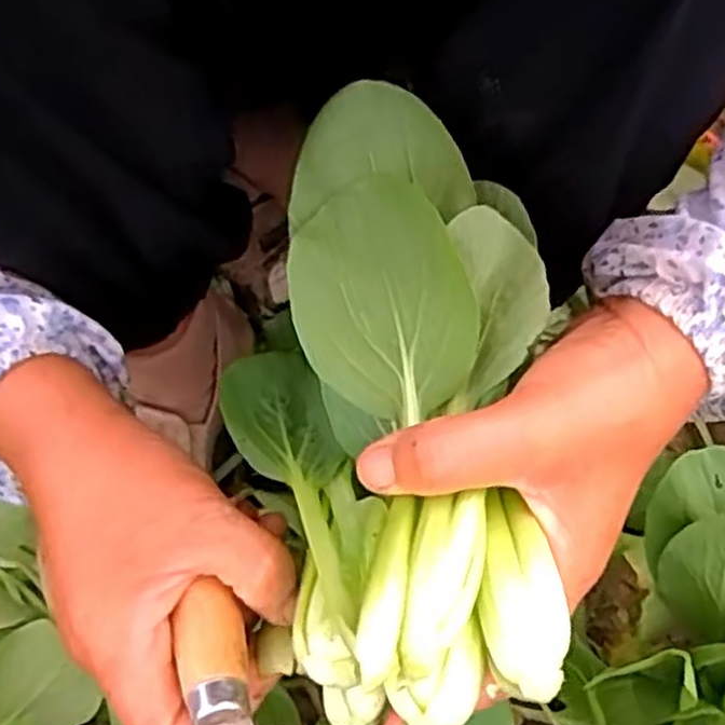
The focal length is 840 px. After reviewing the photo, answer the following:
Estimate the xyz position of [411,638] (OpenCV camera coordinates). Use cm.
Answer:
(1.3, 7.1, 21.2)

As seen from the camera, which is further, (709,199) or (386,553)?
(709,199)

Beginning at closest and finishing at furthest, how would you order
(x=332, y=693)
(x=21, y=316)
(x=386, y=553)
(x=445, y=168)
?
(x=386, y=553) < (x=332, y=693) < (x=445, y=168) < (x=21, y=316)

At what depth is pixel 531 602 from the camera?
22.6 cm

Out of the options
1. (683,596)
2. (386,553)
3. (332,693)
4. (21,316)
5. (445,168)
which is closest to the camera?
(386,553)

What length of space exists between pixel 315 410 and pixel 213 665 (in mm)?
91

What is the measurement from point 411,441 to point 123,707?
0.124 m

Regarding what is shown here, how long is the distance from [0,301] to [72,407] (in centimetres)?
4.9

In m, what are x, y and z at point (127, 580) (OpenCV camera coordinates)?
(-0.073, 0.068, 0.261)

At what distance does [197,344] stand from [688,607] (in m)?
0.297

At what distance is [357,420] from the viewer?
0.261 meters

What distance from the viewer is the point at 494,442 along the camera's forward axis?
8.95 inches

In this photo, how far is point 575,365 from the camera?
24.4cm

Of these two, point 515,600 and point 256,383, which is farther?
point 256,383

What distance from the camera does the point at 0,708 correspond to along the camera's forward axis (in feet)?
1.420

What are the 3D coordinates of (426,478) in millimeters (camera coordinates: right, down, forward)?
(18, 32, 228)

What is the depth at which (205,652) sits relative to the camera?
0.256 metres

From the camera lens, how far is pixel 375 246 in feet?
0.883

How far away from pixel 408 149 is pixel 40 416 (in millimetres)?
152

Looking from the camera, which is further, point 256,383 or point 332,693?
point 256,383

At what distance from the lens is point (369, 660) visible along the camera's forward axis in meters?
0.207

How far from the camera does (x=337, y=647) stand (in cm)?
23.6

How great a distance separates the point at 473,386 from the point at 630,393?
0.154 feet
